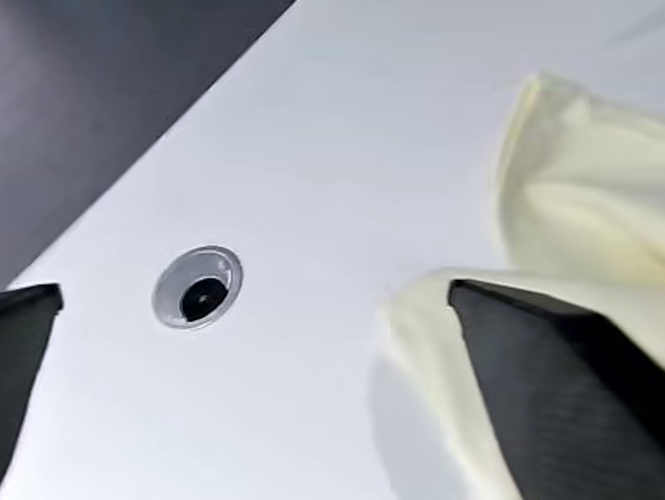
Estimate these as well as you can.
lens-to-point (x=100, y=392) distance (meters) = 0.257
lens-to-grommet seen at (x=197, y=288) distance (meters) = 0.287
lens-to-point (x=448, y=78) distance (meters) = 0.341
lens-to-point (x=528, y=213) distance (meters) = 0.248
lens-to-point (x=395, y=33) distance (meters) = 0.395
